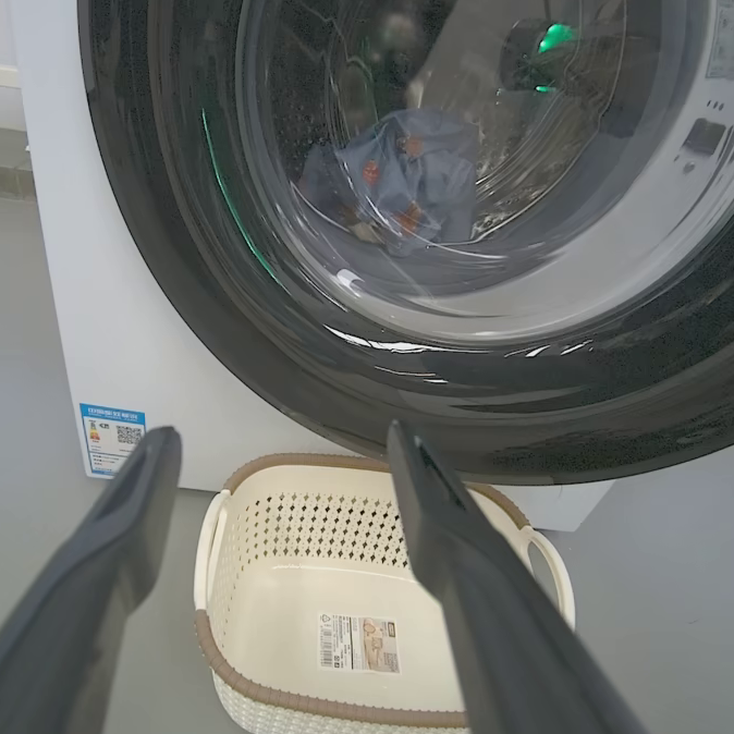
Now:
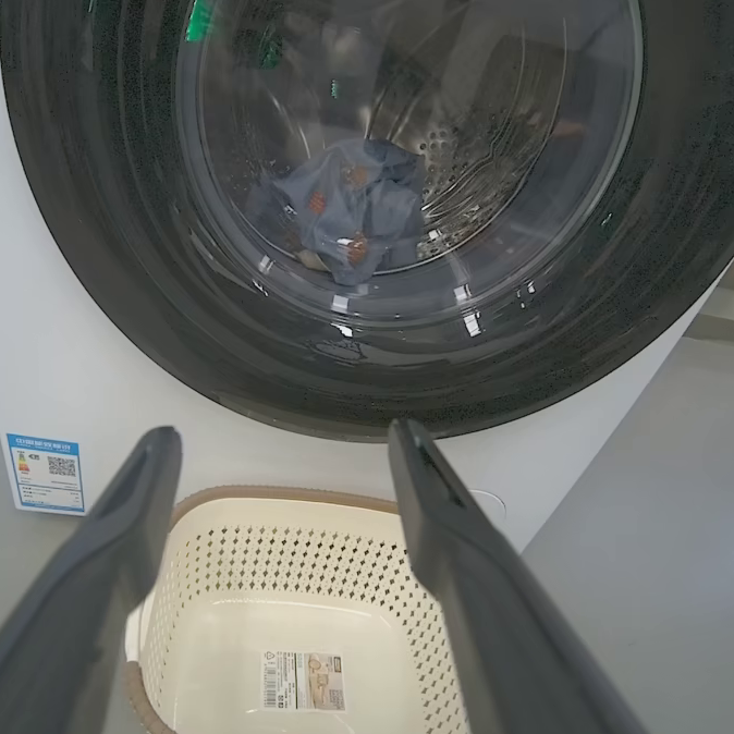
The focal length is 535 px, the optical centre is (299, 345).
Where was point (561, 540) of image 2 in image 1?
[619, 518]
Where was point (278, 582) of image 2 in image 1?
[333, 549]
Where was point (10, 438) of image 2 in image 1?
[83, 408]
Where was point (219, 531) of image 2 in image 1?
[277, 498]
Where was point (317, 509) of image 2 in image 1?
[371, 478]
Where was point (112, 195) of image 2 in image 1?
[177, 172]
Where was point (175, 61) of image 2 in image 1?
[235, 41]
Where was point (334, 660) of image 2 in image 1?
[388, 625]
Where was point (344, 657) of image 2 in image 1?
[398, 623]
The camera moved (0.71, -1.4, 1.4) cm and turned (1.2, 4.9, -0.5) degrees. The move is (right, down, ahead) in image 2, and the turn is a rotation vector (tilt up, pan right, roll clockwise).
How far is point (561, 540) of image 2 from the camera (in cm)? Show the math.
Same point in image 1: (619, 518)
Lens distortion: small
Corrected for the turn = (619, 518) rotated by (-1.2, -4.9, 0.5) degrees = (560, 525)
Shift in y = 525 - 540 = -15 px
Pixels from centre = 525 - 345 = 180 px
Depth = (focal length · move down - pixels from centre · move ahead) / shift = (535 · (-1.4) - 180 · 1.4) / (-15) = (-749 - 252) / (-15) = -1001 / (-15) = 66.7 cm
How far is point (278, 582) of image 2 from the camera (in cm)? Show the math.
Same point in image 1: (333, 549)
Lens distortion: small
Corrected for the turn = (333, 549) rotated by (-1.2, -4.9, 0.5) degrees = (285, 562)
Shift in y = 562 - 582 = -20 px
Pixels from centre = 562 - 345 = 217 px
Depth = (focal length · move down - pixels from centre · move ahead) / shift = (535 · (-1.4) - 217 · 1.4) / (-20) = (-749 - 303.8) / (-20) = -1052.8 / (-20) = 52.6 cm
